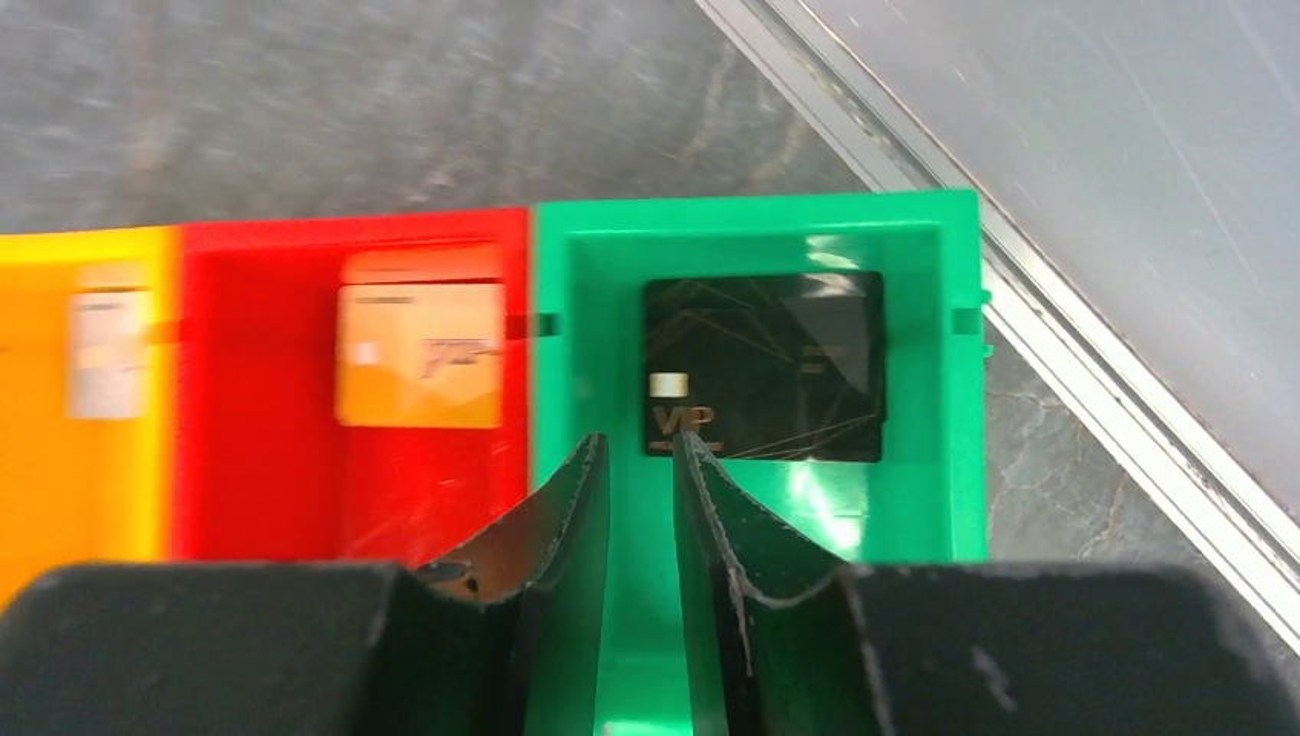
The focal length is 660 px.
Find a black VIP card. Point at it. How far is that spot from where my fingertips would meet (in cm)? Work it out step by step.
Where the fingertips would meet: pixel (641, 446), depth ≈ 14.9 cm
Black VIP card: pixel (765, 344), depth ≈ 23.6 cm
Forward = object depth - fingertip depth = 23.6 - 14.9 = 8.7 cm
Right of the fingertips ≈ 4.3 cm
Down from the fingertips ≈ -2.6 cm
Total distance = sqrt(forward^2 + right^2 + down^2) = sqrt(8.7^2 + 4.3^2 + (-2.6)^2) = 10.0 cm
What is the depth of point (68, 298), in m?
0.276
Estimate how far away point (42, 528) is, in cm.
27.1
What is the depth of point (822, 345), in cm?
23.3
